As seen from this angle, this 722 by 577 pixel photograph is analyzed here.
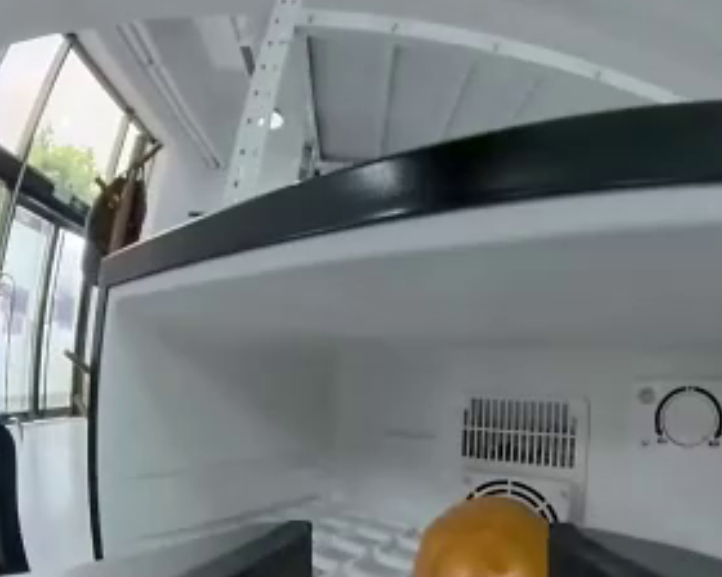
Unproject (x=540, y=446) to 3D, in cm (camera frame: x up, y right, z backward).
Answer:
(-11.3, 12.6, -24.4)

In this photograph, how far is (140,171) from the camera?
0.922m

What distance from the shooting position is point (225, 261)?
14.8 centimetres

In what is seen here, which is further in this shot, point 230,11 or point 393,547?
point 230,11

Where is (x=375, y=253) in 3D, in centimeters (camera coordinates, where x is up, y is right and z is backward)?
(1.0, 0.4, -10.7)

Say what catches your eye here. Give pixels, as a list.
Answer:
- orange [483,573]

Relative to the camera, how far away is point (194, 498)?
0.243 meters

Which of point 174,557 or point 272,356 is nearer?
point 174,557

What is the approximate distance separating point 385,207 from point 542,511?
24.1cm

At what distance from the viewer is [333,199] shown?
0.117 m

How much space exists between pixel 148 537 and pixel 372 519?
0.177 meters

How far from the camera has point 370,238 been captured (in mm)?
108

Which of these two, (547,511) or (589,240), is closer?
(589,240)

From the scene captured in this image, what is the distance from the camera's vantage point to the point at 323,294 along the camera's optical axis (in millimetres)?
155

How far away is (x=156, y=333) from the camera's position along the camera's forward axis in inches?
9.18

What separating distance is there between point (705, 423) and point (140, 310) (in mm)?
357

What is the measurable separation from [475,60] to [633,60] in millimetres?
1242

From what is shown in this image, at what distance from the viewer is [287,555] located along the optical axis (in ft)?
0.254
